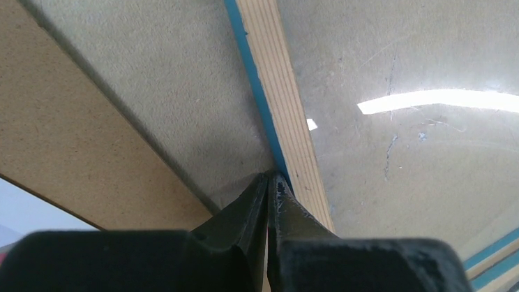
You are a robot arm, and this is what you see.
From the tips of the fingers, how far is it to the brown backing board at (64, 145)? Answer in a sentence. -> The gap between the jaw tips and the brown backing board at (64, 145) is about 8.5 cm.
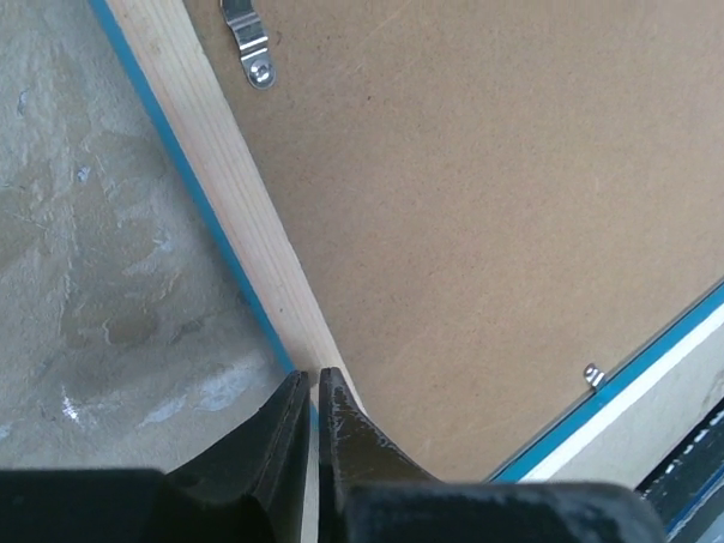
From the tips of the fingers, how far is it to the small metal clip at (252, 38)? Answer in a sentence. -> The gap between the jaw tips and the small metal clip at (252, 38) is about 9.2 cm.
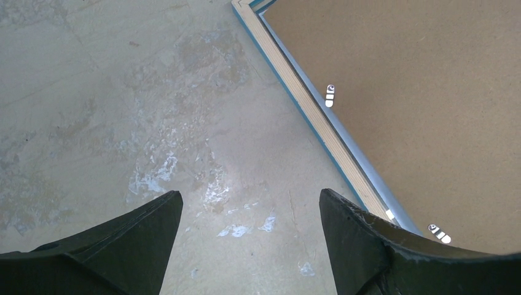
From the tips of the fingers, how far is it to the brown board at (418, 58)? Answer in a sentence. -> The gap between the jaw tips and the brown board is about 25.5 cm.
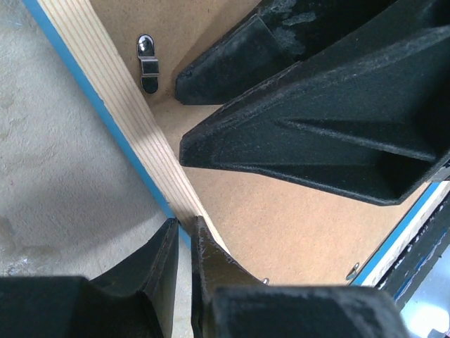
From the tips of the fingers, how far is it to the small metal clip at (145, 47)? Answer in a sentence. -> The gap between the jaw tips and the small metal clip at (145, 47) is about 8.1 cm.
